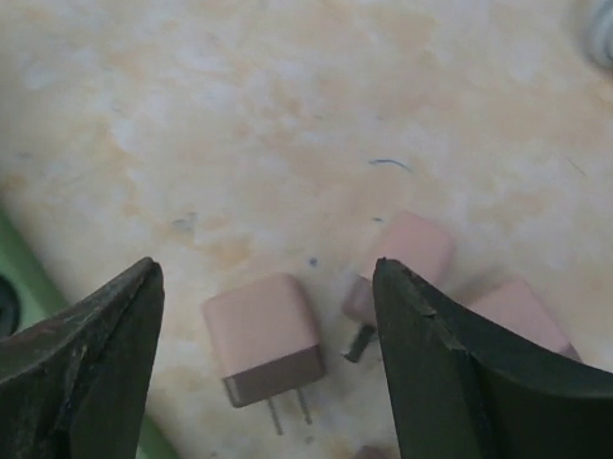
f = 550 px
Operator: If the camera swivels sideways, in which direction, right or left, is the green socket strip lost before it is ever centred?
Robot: Right
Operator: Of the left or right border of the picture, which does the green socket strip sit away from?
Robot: Right
